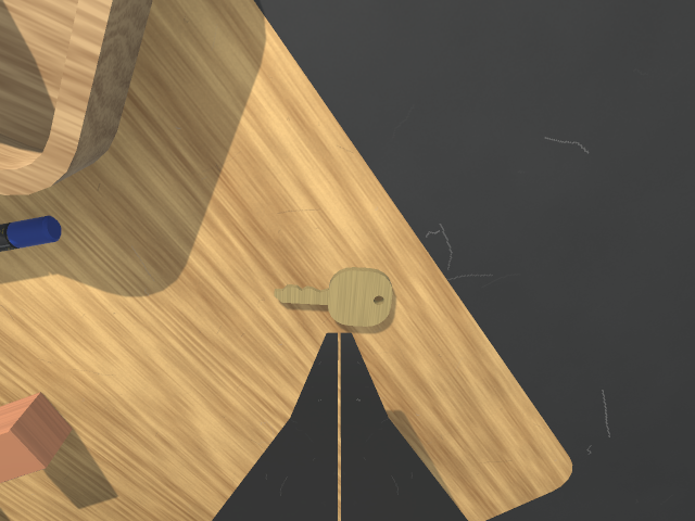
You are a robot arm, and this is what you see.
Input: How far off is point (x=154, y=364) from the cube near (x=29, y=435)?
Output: 2.2 inches.
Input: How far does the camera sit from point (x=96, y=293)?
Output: 7.3 inches.
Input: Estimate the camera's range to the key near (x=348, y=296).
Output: 7.3 inches.
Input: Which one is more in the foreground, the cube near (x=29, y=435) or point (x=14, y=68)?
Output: Point (x=14, y=68).
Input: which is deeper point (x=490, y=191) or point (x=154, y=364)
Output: Point (x=154, y=364).
